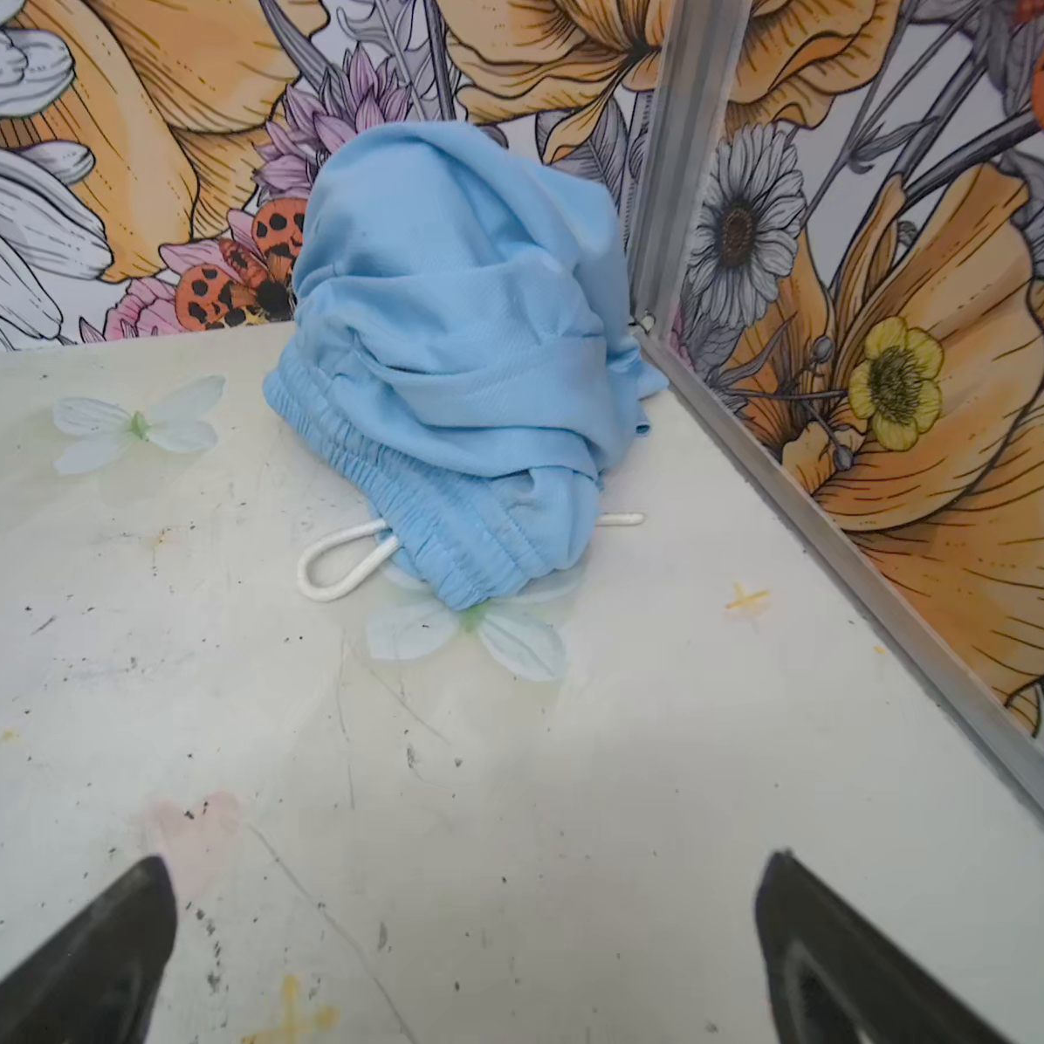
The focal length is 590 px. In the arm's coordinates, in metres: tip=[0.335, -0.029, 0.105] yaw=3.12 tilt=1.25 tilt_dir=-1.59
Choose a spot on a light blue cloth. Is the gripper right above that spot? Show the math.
Light blue cloth: pixel (459, 376)
Spot straight below the gripper: (464, 1010)
Offset right in the picture ≈ 0.001 m
Offset up in the picture ≈ 0.173 m
Picture right, in the arm's axes = (cos(yaw), sin(yaw)) = (cos(3.12), sin(3.12)) = (-1.000, 0.022)
Picture up, in the arm's axes = (-sin(yaw), cos(yaw)) = (-0.022, -1.000)
Move = offset right * picture right + offset up * picture up = 0.001 * (-1.000, 0.022) + 0.173 * (-0.022, -1.000) = (-0.005, -0.173) m
Goal = tip + move = (0.335, -0.029) + (-0.005, -0.173) = (0.330, -0.202) m
Length of the move = sqrt((-0.005)^2 + (-0.173)^2) = 0.173 m
Lined up (within 0.02 m)? 0.173 >= 0.02, so no
